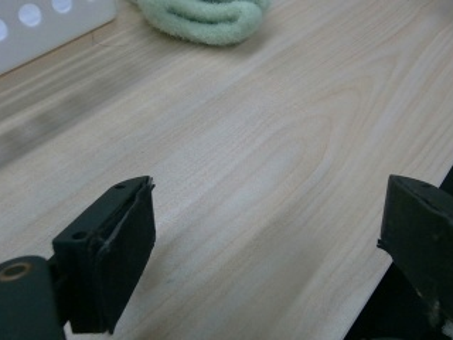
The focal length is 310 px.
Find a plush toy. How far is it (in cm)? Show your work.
Location: (205, 21)
Endpoints: (150, 22), (259, 22)
Apparent size = 259 - 150 = 109 px
Physical size ≈ 5.7 cm
Depth = focal length × physical size / apparent size = 310 × 5.7 / 109 = 16.2 cm
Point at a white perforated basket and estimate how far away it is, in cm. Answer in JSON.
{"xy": [2, 31], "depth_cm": 12.4}
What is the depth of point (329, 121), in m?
0.153
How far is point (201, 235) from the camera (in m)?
0.114
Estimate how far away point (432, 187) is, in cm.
8.1
